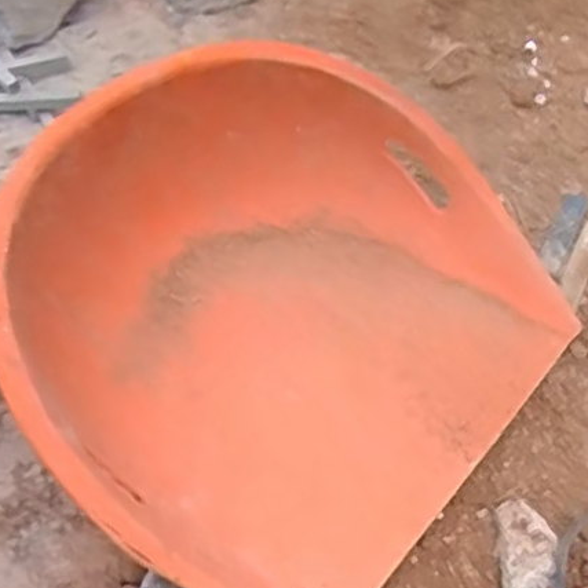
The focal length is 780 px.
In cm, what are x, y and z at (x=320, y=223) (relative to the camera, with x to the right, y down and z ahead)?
(2.6, -6.9, 77.2)

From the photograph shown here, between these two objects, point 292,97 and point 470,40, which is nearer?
point 292,97

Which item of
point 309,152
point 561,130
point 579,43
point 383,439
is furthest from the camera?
point 579,43

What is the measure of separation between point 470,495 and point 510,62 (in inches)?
23.25

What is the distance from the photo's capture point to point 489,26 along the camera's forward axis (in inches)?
39.76

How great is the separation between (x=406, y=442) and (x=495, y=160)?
0.363 m

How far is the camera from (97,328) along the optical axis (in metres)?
0.669

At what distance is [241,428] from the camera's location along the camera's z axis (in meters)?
0.662

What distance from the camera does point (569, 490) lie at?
629 millimetres

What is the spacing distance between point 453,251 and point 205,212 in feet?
0.800

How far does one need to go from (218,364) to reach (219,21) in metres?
0.465

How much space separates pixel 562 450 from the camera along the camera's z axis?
2.154ft

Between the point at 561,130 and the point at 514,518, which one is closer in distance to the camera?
the point at 514,518

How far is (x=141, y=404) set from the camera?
647 mm

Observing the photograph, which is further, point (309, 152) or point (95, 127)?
point (309, 152)

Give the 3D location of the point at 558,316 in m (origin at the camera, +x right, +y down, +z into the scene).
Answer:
(0.248, 0.021, 0.720)

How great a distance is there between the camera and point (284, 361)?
709mm

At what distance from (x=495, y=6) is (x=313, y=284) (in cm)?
51.0

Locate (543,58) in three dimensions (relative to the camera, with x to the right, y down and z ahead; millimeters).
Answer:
(314, -297, 973)

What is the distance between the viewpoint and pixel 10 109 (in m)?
0.864

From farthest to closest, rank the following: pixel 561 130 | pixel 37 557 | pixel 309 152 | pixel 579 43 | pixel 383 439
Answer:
pixel 579 43 > pixel 561 130 > pixel 309 152 > pixel 383 439 > pixel 37 557

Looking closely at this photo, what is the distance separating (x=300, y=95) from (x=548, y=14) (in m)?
0.488

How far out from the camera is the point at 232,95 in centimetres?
69.3
